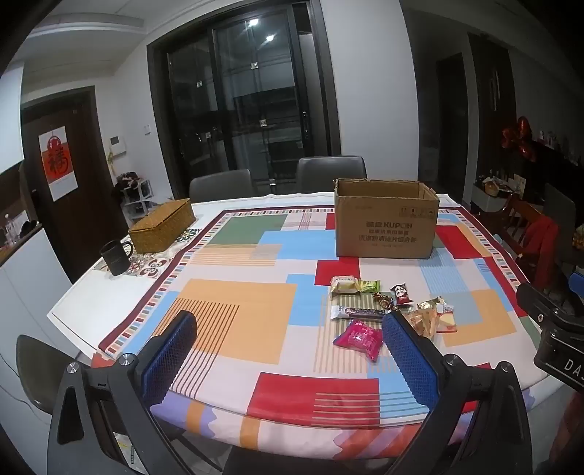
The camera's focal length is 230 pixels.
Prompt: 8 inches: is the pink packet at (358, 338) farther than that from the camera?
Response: Yes

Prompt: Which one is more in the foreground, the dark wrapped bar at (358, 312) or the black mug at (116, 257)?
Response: The closer one is the dark wrapped bar.

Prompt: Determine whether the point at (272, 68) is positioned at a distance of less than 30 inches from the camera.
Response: No

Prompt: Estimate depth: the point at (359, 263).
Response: 19.4 inches, roughly.

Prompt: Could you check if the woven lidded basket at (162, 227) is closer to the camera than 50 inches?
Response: Yes

